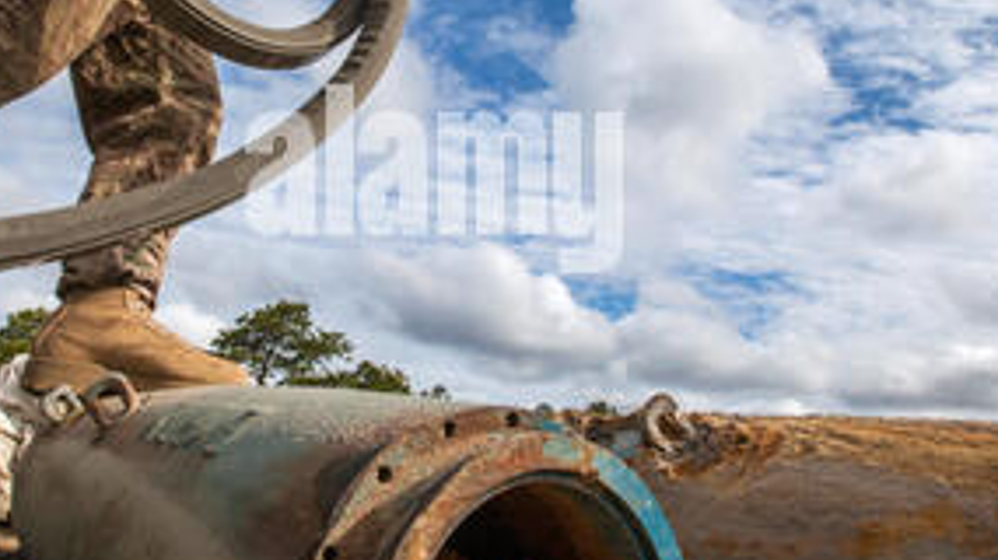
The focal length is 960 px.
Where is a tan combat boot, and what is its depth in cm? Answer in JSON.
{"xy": [117, 348], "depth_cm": 136.0}
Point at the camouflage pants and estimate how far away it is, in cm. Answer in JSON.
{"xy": [19, 50], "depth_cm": 125.9}
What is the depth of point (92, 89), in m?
1.567
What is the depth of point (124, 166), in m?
1.528
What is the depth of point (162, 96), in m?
1.581
